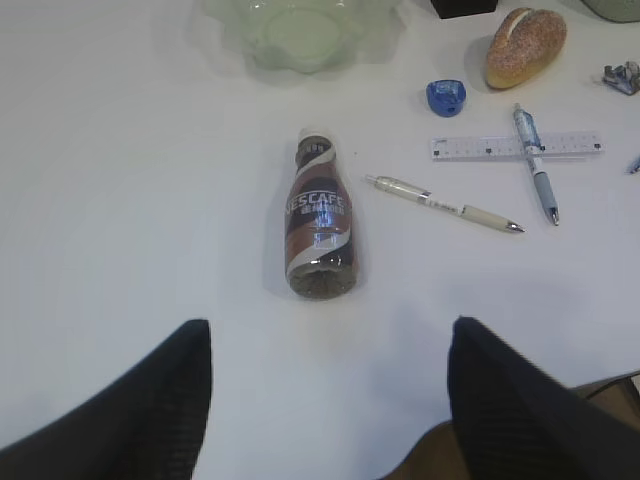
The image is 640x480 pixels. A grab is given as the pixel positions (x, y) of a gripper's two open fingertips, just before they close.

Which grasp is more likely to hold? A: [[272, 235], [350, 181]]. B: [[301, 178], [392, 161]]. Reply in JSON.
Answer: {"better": "A", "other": "finger_hits_object"}

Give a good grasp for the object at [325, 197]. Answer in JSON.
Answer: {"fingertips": [[273, 203], [362, 199]]}

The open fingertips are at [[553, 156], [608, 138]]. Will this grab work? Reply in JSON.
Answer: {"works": false, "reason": "finger_hits_object"}

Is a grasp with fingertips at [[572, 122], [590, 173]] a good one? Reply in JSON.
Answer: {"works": true}

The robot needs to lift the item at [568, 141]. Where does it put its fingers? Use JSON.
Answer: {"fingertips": [[519, 161], [609, 154]]}

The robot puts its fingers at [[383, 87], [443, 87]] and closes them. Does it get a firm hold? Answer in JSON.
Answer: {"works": false, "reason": "finger_hits_object"}

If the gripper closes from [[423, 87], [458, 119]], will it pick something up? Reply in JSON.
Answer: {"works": true}

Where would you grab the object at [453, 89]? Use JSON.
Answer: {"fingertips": [[414, 94], [473, 107]]}

